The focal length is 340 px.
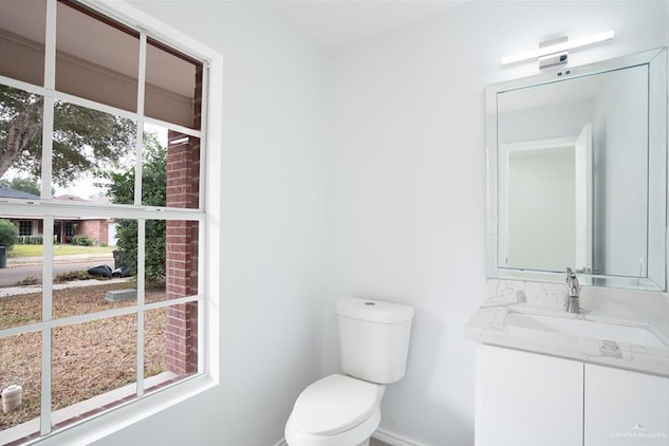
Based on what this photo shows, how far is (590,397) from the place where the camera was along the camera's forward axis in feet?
3.67

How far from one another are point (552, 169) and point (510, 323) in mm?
788

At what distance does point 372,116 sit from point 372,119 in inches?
0.8

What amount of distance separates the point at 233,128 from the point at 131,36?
1.76 ft

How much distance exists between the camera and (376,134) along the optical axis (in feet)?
6.94

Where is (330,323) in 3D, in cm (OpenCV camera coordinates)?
(-3, 68, 226)

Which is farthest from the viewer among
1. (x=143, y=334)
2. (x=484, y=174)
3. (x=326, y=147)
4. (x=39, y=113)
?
(x=326, y=147)

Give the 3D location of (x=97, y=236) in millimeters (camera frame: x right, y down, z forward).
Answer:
(-932, 52, 1316)

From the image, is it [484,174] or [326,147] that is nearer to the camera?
[484,174]

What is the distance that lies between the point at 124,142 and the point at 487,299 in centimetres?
184

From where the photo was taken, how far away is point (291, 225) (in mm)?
2049

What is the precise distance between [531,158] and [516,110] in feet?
0.84

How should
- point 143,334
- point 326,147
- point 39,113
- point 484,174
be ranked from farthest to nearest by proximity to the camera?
point 326,147 → point 484,174 → point 143,334 → point 39,113

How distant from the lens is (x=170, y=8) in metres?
1.40

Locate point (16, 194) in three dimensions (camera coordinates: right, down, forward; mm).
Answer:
(-1042, -92, 1094)

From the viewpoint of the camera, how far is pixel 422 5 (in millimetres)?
1865

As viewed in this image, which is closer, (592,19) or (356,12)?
(592,19)

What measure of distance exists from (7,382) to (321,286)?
156 cm

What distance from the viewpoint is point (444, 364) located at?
1.86 m

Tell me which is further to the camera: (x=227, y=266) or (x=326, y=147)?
(x=326, y=147)

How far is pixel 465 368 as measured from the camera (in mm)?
1794

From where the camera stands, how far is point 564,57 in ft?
5.21

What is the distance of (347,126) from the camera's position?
2239 millimetres
